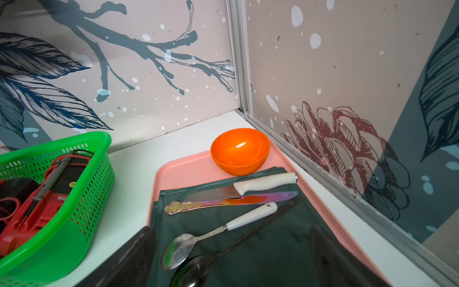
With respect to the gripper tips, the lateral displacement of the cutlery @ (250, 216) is 1.1 in right.
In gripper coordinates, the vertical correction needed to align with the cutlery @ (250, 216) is 4.4 in down.
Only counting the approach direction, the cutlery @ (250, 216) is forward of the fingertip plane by 4.2 in.
